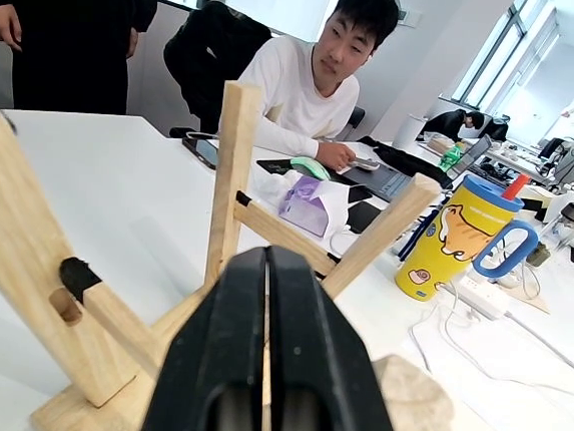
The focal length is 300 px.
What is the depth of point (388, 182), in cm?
101.3
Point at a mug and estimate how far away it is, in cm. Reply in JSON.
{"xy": [475, 221], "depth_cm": 43.4}
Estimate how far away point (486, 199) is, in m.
0.42
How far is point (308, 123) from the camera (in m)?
1.02
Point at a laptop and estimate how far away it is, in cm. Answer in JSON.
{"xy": [386, 182], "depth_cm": 100.7}
